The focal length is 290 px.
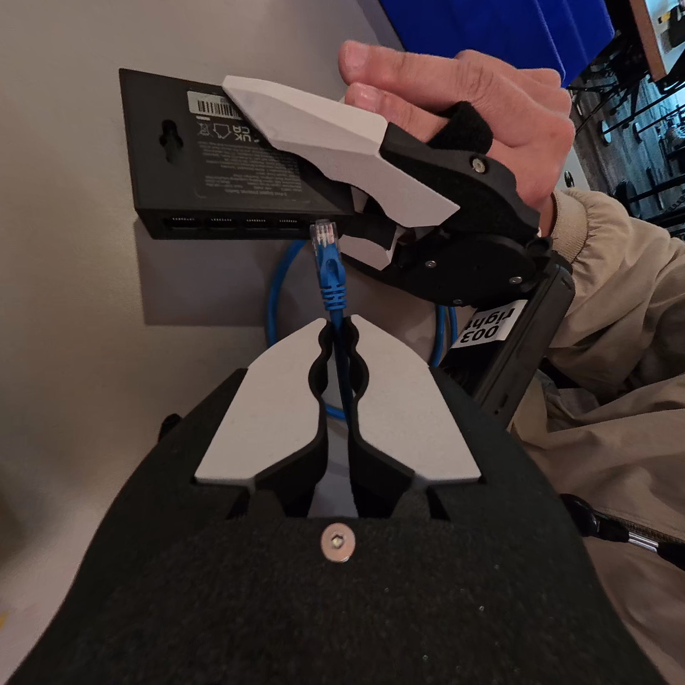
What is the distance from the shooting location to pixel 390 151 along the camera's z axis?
10.4 centimetres

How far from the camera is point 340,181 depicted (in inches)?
4.97

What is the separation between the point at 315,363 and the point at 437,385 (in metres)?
0.039

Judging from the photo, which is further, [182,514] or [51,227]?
[51,227]

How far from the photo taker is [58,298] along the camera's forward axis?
0.134 meters

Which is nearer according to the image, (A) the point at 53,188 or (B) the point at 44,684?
(B) the point at 44,684

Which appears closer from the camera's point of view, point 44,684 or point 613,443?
point 44,684

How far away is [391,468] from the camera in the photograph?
2.56 inches

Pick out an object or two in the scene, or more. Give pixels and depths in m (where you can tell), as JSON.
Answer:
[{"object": "black switch", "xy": [222, 155], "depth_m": 0.109}, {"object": "blue ethernet cord", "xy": [335, 315]}, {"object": "beige sleeve", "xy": [611, 333], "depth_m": 0.323}, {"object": "blue bin", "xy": [481, 29], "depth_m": 0.240}]

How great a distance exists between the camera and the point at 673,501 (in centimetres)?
23.2

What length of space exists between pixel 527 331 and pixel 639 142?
4.990 metres

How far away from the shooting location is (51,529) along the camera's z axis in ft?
0.407

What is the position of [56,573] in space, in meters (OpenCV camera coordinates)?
(-0.123, 0.099, 0.123)

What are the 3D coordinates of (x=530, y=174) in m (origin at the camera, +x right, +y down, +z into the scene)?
(0.088, -0.079, 0.134)

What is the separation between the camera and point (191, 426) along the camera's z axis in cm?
7.4

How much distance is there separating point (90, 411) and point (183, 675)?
13.9cm

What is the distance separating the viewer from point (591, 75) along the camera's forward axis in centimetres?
241.4

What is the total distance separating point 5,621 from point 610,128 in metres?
4.151
